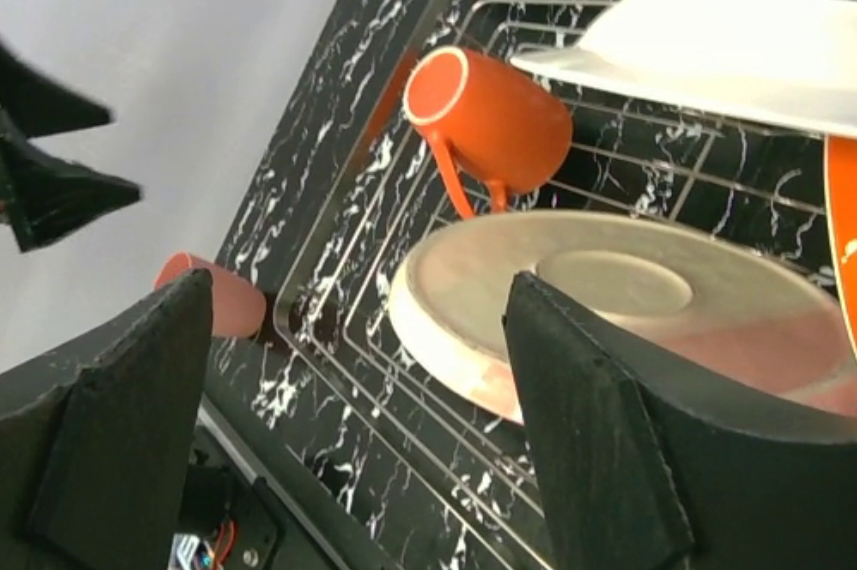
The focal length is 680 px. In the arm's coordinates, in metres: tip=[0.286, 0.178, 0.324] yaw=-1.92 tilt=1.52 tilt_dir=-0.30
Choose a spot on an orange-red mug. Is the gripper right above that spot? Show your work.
Orange-red mug: pixel (488, 122)
Going straight down, the gripper lands at: (815, 494)
Error right in the picture: about -0.079 m
Error up in the picture: about 0.223 m
Picture right, in the arm's axes = (cos(yaw), sin(yaw)) = (cos(-1.92), sin(-1.92)) = (-0.342, -0.940)
Picture up, in the arm's axes = (-sin(yaw), cos(yaw)) = (0.940, -0.342)
Move = error right * picture right + error up * picture up = -0.079 * (-0.342, -0.940) + 0.223 * (0.940, -0.342) = (0.237, -0.002) m
New position = tip + move = (0.286, 0.178) + (0.237, -0.002) = (0.523, 0.176) m
Length of the move = sqrt(0.237^2 + (-0.002)^2) = 0.237 m
Lined up (within 0.02 m)? 0.237 >= 0.02, so no
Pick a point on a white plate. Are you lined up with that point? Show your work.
White plate: pixel (787, 59)
Going straight down, the gripper lands at: (815, 494)
Error right in the picture: about 0.085 m (measured parallel to the ground, though from here the point appears left of the landing spot)
Error up in the picture: about 0.102 m
Picture right, in the arm's axes = (cos(yaw), sin(yaw)) = (cos(-1.92), sin(-1.92)) = (-0.342, -0.940)
Picture up, in the arm's axes = (-sin(yaw), cos(yaw)) = (0.940, -0.342)
Move = error right * picture right + error up * picture up = 0.085 * (-0.342, -0.940) + 0.102 * (0.940, -0.342) = (0.067, -0.115) m
New position = tip + move = (0.286, 0.178) + (0.067, -0.115) = (0.353, 0.063) m
Length of the move = sqrt(0.067^2 + (-0.115)^2) = 0.133 m
Lined up (within 0.02 m)? 0.133 >= 0.02, so no
